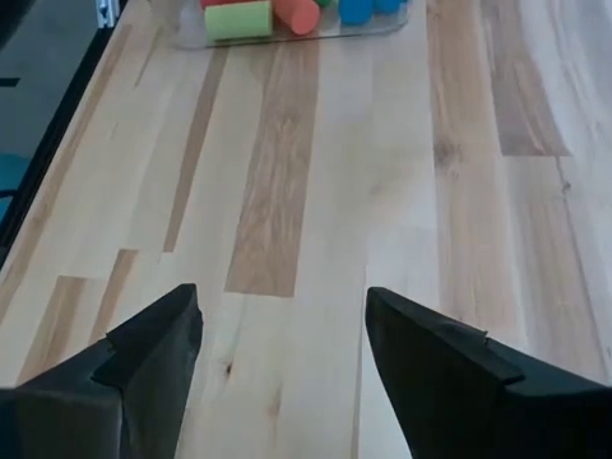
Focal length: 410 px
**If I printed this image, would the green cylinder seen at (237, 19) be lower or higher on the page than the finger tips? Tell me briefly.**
In the image, the green cylinder seen at (237, 19) appears higher than the finger tips.

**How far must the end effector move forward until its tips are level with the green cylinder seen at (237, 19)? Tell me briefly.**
12.7 in along the approach axis.

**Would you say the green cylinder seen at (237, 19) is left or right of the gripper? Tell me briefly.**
Left, I think.

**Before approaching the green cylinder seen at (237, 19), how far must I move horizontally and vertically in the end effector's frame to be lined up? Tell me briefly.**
You'd move 0.9 in to the left and 4.2 in up.

